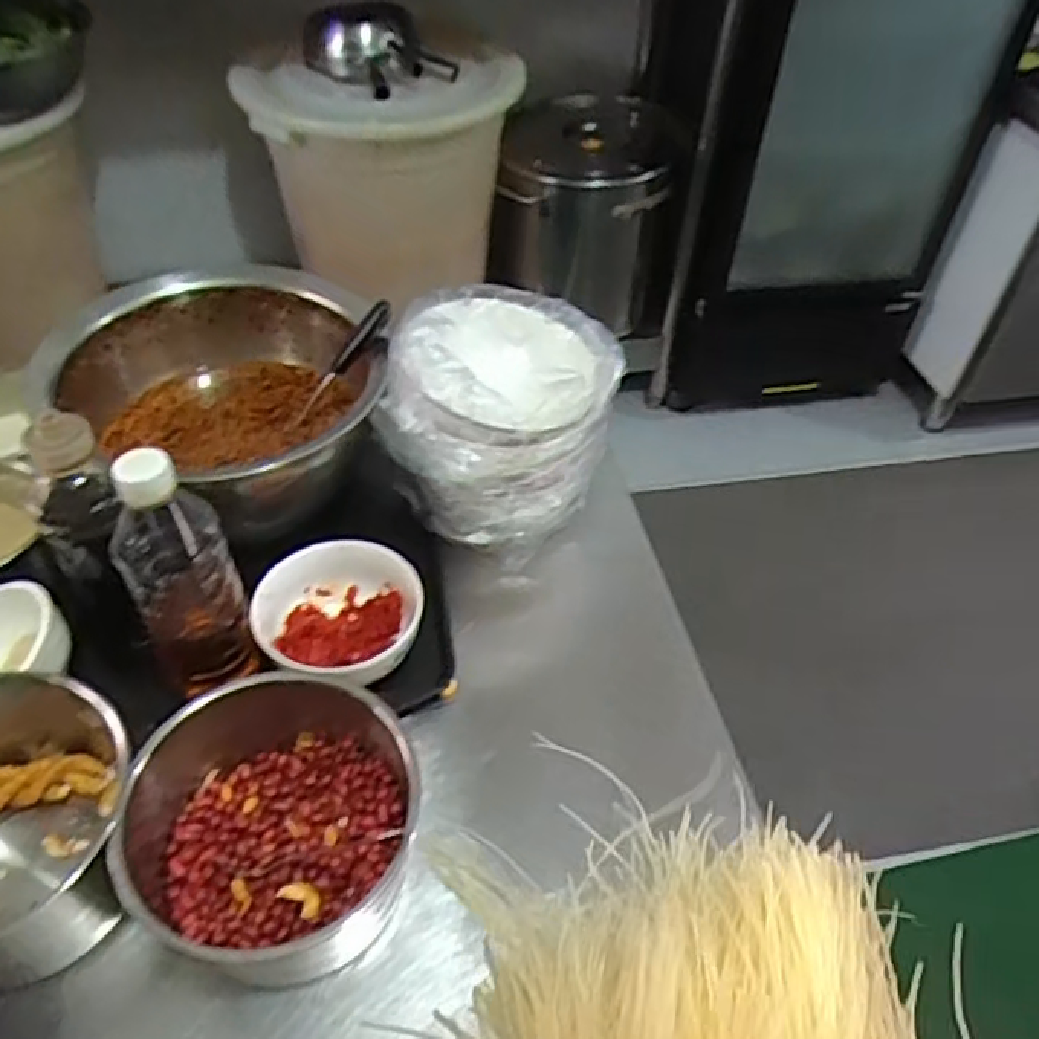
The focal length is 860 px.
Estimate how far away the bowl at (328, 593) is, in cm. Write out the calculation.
Edges: (248, 610), (424, 610)
Actual size ≈ 13.7 cm
Size in the image = 424 − 248 = 176 px
Depth = focal length × actual size ÷ size in the image = 860 × 13.7 ÷ 176 = 66.9 cm
